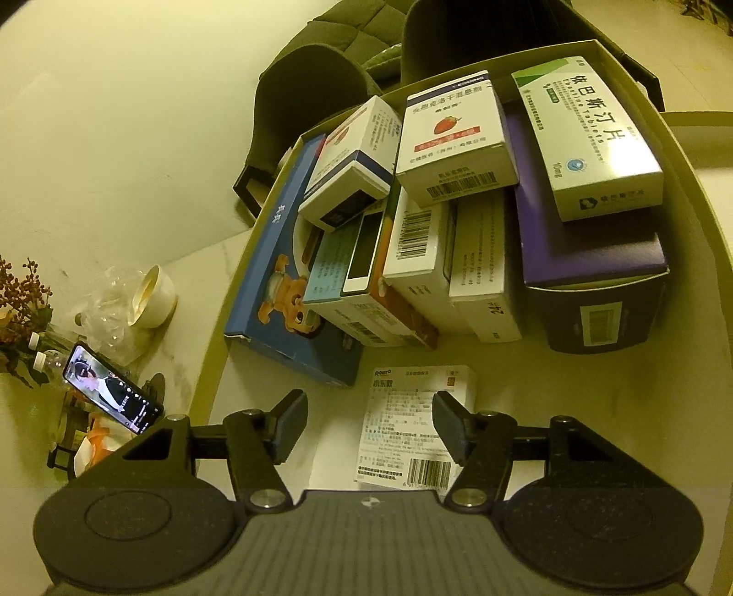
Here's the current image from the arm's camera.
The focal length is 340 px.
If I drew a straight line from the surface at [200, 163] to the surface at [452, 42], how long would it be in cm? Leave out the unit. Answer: 72.4
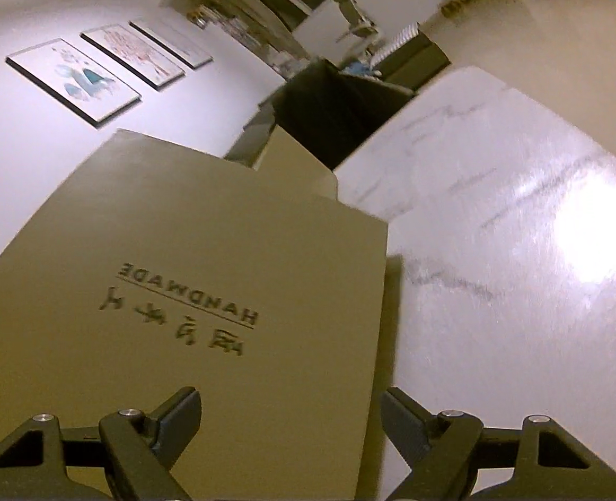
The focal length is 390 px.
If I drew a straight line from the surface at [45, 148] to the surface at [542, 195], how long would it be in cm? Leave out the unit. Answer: 171.8
